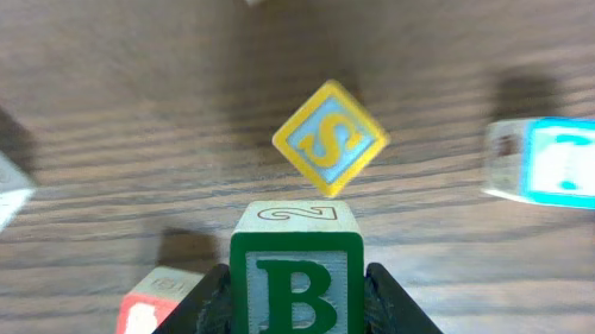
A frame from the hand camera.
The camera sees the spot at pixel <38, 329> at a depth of 170 mm.
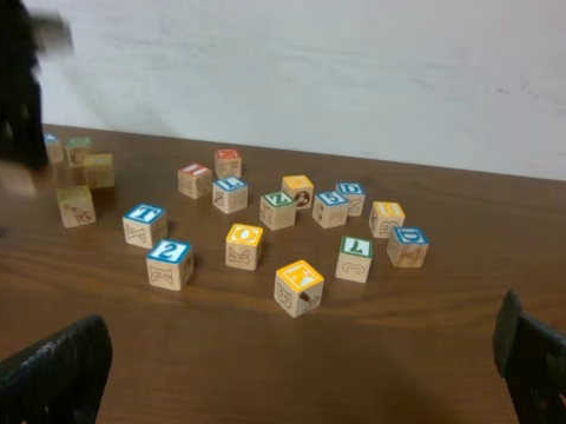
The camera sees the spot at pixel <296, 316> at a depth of 318 mm.
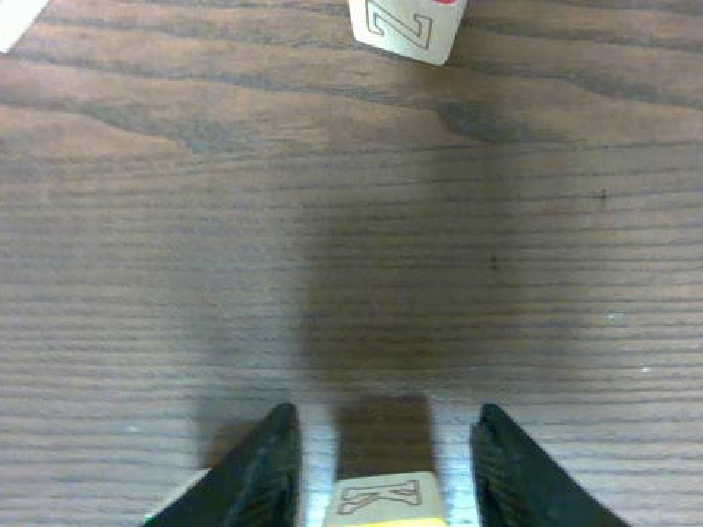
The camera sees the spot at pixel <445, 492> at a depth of 134 mm.
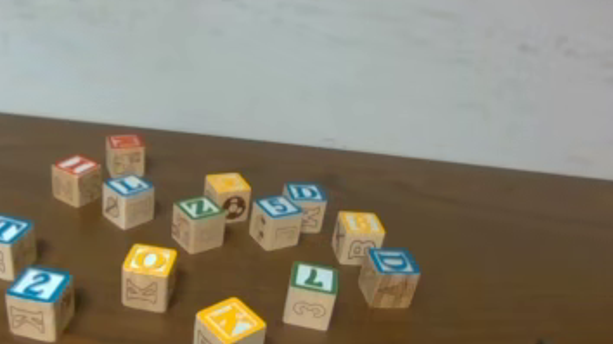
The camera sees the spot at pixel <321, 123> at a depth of 623 mm.
